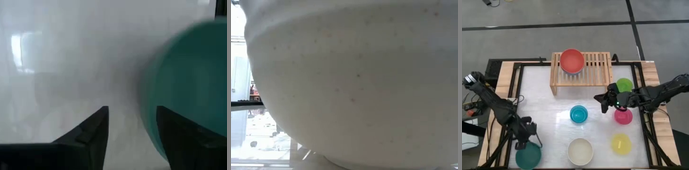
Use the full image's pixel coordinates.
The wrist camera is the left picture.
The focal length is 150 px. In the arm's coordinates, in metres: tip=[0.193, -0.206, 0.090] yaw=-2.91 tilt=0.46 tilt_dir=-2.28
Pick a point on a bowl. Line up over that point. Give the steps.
Bowl: pixel (212, 71)
Spot straight below the gripper: (95, 92)
Gap right in the image ≈ 0.173 m
Gap up in the image ≈ 0.031 m
Image right, in the arm's axes = (cos(yaw), sin(yaw)) = (cos(-2.91), sin(-2.91)) = (-0.973, -0.230)
Image up, in the arm's axes = (-sin(yaw), cos(yaw)) = (0.230, -0.973)
Move = gap right × image right + gap up × image up = 0.173 × (-0.973, -0.230) + 0.031 × (0.230, -0.973) = (-0.161, -0.070) m
New position = tip + move = (0.193, -0.206) + (-0.161, -0.070) = (0.032, -0.276) m
Distance to move = √((-0.161)² + (-0.070)²) = 0.176 m
Lined up before the move (within 0.02 m)? 0.176 ≥ 0.02, so no
